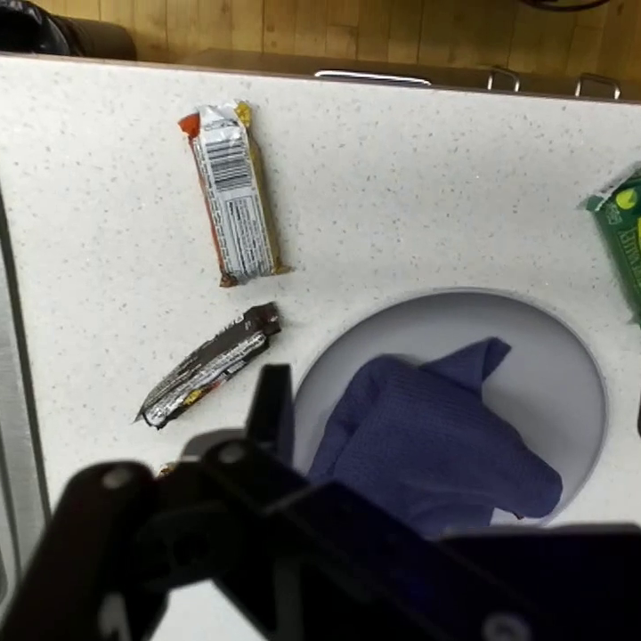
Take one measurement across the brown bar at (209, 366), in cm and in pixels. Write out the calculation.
Physical size ≈ 13.7 cm
Edge pixels: (137, 421), (279, 314)
Apparent size = sqrt((279 - 137)^2 + (421 - 314)^2) = 178 px
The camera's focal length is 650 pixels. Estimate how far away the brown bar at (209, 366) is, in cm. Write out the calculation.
Distance = focal length * physical size / apparent size = 650 * 13.7 / 178 = 50.0 cm
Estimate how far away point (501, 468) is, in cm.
47.7
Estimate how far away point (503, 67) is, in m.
1.285
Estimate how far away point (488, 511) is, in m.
0.514
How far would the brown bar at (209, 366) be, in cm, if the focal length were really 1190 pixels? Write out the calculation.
Distance = focal length * physical size / apparent size = 1190 * 13.7 / 178 = 91.6 cm
